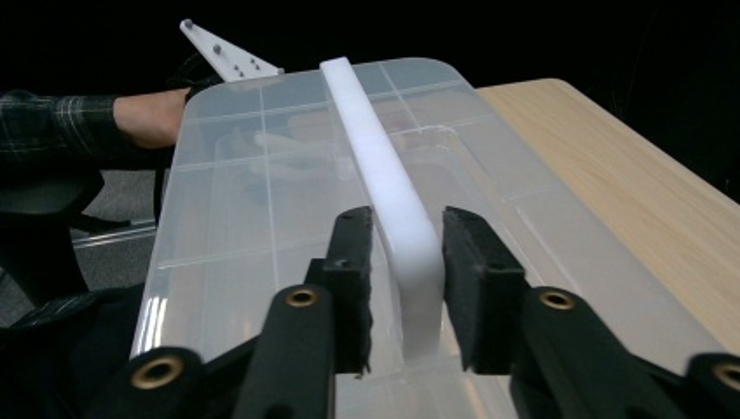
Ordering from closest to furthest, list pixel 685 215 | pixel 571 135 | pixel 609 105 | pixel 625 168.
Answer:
1. pixel 685 215
2. pixel 625 168
3. pixel 571 135
4. pixel 609 105

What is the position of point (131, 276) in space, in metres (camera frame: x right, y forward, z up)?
(-0.763, 1.211, -0.217)

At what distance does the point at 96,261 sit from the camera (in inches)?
49.52

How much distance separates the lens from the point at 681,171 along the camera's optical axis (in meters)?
0.447

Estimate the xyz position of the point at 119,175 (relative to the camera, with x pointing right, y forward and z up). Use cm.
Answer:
(-105.8, 159.8, 14.3)

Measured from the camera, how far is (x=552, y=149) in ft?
1.597

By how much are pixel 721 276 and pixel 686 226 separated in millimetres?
62

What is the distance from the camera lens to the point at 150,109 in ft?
1.281

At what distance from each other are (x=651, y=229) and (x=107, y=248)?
1.505m

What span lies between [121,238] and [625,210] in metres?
1.475

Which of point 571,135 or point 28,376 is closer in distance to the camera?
point 28,376

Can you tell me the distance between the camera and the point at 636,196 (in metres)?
0.419

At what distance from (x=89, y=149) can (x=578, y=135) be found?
1.948ft

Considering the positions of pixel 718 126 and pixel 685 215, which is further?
pixel 718 126

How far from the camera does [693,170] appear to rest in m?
1.215

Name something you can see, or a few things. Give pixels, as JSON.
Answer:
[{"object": "white handle", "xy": [384, 198]}]

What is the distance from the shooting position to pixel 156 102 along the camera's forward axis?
39.1 centimetres

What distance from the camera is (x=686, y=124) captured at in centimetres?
122.4
